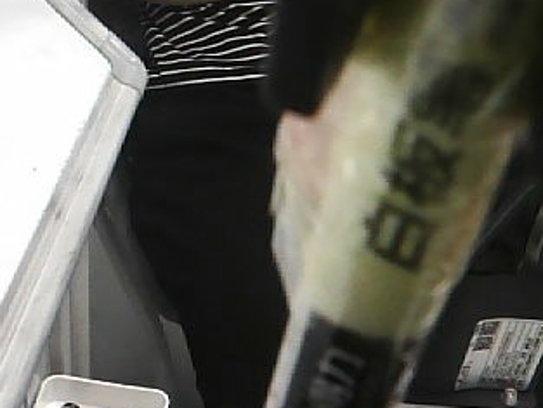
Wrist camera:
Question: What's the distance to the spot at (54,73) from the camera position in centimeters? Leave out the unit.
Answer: 40.7

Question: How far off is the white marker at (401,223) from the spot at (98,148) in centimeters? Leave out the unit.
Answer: 33.1

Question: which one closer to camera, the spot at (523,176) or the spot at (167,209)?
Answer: spot at (523,176)

